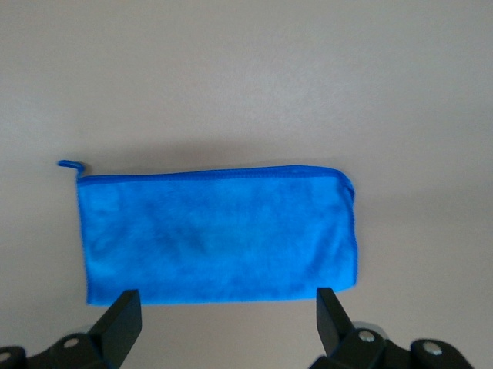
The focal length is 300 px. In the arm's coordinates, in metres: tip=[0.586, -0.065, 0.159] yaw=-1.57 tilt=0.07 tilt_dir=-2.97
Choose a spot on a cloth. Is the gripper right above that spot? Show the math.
Cloth: at (254, 234)
Where the gripper would land: (234, 217)
Error right in the image ≈ 0.020 m
Error up in the image ≈ -0.018 m
Image right, in the arm's axes = (cos(yaw), sin(yaw)) = (cos(-1.57), sin(-1.57)) = (0.001, -1.000)
Image up, in the arm's axes = (-sin(yaw), cos(yaw)) = (1.000, 0.001)
Move = error right × image right + error up × image up = 0.020 × (0.001, -1.000) + (-0.018) × (1.000, 0.001) = (-0.018, -0.020) m
Target = tip + move = (0.586, -0.065) + (-0.018, -0.020) = (0.568, -0.085) m
Distance to move = √((-0.018)² + (-0.020)²) = 0.027 m
Lined up (within 0.02 m)? 0.027 ≥ 0.02, so no
